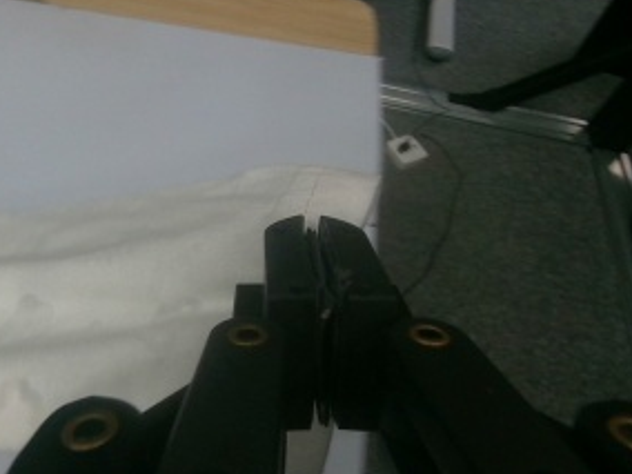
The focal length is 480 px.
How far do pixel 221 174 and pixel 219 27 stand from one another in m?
0.14

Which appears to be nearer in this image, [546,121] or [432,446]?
[432,446]

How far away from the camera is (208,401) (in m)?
0.06

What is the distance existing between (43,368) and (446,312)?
0.90 meters

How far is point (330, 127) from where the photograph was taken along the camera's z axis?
0.26 metres

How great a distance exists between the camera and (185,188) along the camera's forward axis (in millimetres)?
221

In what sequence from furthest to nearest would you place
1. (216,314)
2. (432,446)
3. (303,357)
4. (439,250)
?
(439,250)
(216,314)
(303,357)
(432,446)

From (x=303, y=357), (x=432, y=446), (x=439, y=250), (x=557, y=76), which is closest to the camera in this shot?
(x=432, y=446)

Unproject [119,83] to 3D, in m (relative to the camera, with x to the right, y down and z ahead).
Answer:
(-0.107, -0.083, 0.251)

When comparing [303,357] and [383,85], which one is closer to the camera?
[303,357]

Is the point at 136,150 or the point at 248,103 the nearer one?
the point at 136,150

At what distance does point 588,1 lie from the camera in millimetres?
1623

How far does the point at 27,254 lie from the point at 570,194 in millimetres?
1233

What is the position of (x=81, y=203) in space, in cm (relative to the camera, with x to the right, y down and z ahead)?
(-10.6, -1.5, 20.7)

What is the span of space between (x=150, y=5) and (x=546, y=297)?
3.160 feet

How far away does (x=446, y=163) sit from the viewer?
117.5 cm

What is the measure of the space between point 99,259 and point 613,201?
127.8cm

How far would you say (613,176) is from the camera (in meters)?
1.24

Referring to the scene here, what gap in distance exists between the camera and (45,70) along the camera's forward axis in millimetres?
247

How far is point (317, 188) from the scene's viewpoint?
0.746 ft

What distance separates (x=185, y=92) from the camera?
255mm

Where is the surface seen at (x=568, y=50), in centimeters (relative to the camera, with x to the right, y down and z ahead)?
(72.1, -53.9, 147.2)

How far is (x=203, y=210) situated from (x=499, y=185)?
3.513ft
